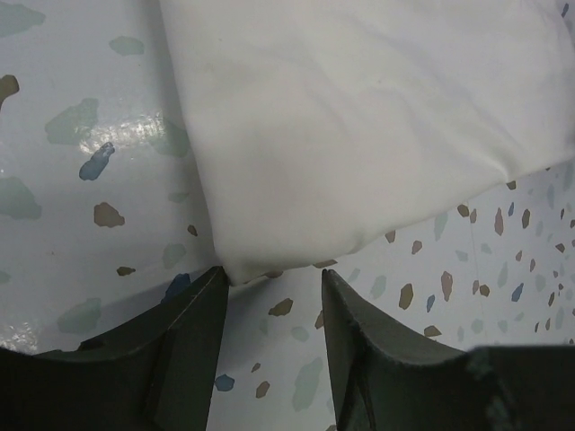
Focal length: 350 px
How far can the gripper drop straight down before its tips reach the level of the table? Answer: 1.5 cm
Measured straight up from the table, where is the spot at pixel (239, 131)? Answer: 2.3 cm
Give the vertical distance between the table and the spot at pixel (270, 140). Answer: 2.6 cm
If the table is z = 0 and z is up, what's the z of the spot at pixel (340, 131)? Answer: 2.6 cm
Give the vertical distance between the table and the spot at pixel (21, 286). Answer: 0.0 cm
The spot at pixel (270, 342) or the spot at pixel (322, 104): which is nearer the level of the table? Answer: The spot at pixel (270, 342)
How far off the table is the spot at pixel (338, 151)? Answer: 2.7 cm
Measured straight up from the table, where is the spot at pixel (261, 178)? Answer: 2.6 cm
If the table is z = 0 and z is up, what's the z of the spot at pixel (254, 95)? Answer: 2.3 cm
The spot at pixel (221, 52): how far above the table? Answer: 2.0 cm
